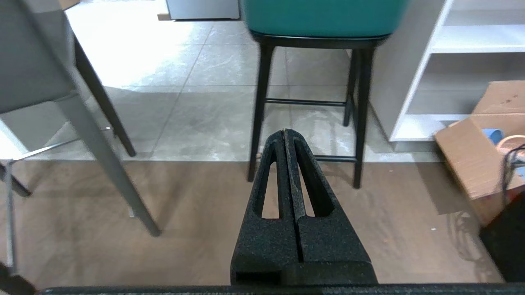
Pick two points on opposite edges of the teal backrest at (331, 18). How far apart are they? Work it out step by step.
Real size ≈ 34.7 cm
Opposite edges: (244, 18), (400, 18)
Size in pixels = 400 - 244 = 156 px
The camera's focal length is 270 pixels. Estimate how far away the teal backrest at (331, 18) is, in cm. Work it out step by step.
Depth = focal length * real size / size in pixels = 270 * 34.7 / 156 = 60.1 cm
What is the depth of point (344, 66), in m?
1.620
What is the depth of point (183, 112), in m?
1.311
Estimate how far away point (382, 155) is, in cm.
106.8
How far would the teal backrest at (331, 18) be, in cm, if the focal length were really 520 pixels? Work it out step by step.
Depth = focal length * real size / size in pixels = 520 * 34.7 / 156 = 115.7 cm
